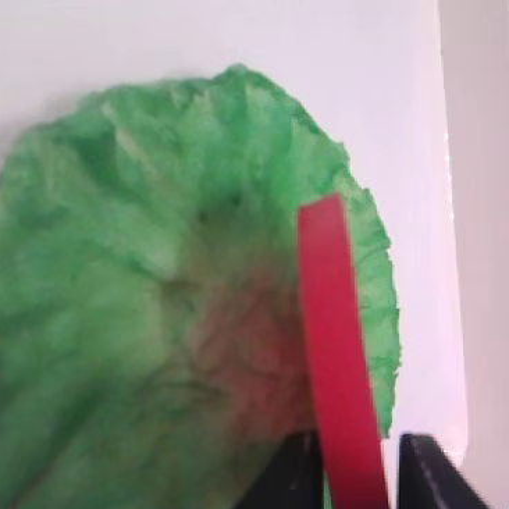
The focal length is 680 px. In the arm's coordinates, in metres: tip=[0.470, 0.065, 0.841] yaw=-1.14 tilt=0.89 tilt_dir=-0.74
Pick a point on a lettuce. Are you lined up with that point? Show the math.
Lettuce: pixel (120, 349)
Spot straight below the gripper: (206, 422)
Offset right in the image ~ -0.020 m
Offset up in the image ~ 0.018 m
Image right, in the arm's axes = (cos(yaw), sin(yaw)) = (cos(-1.14), sin(-1.14)) = (0.418, -0.909)
Image up, in the arm's axes = (-sin(yaw), cos(yaw)) = (0.909, 0.418)
Move = offset right * image right + offset up * image up = -0.020 * (0.418, -0.909) + 0.018 * (0.909, 0.418) = (0.008, 0.026) m
Target = tip + move = (0.470, 0.065) + (0.008, 0.026) = (0.478, 0.091) m
Distance to move = sqrt(0.008**2 + 0.026**2) = 0.027 m
Lined up (within 0.02 m)? 0.027 >= 0.02, so no
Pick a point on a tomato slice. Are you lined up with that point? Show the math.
Tomato slice: pixel (342, 419)
Spot straight below the gripper: (206, 422)
Offset right in the image ~ -0.016 m (measured parallel to the ground, though from here the point appears right of the landing spot)
Offset up in the image ~ 0.012 m
Image right, in the arm's axes = (cos(yaw), sin(yaw)) = (cos(-1.14), sin(-1.14)) = (0.418, -0.909)
Image up, in the arm's axes = (-sin(yaw), cos(yaw)) = (0.909, 0.418)
Move = offset right * image right + offset up * image up = -0.016 * (0.418, -0.909) + 0.012 * (0.909, 0.418) = (0.004, 0.020) m
Target = tip + move = (0.470, 0.065) + (0.004, 0.020) = (0.474, 0.085) m
Distance to move = sqrt(0.004**2 + 0.020**2) = 0.02040 m
Lined up (within 0.02 m)? 0.02040 >= 0.02, so no
